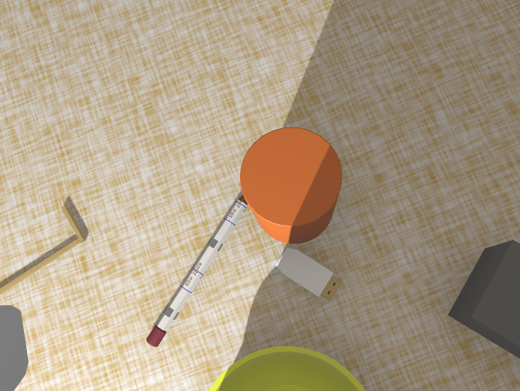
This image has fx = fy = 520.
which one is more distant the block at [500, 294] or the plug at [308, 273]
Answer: the plug
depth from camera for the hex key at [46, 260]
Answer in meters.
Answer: ~0.339 metres
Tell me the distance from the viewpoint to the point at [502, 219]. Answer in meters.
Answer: ~0.323 metres
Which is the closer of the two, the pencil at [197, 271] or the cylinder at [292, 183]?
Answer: the cylinder
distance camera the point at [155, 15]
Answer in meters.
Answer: ~0.373 metres
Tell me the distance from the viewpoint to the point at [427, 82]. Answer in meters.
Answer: ~0.345 metres
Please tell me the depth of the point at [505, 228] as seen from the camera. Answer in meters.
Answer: ~0.322 metres
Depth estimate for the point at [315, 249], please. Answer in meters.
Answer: ~0.329 metres
